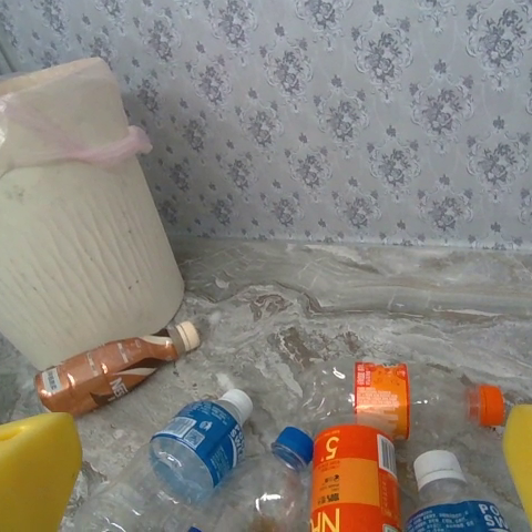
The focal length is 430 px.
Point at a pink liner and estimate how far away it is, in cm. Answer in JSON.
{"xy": [72, 141], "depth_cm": 38.4}
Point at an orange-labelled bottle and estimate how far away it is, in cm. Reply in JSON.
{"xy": [356, 488], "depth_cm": 26.6}
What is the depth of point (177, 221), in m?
0.765
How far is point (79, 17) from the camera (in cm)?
59.6
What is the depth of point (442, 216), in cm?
54.9
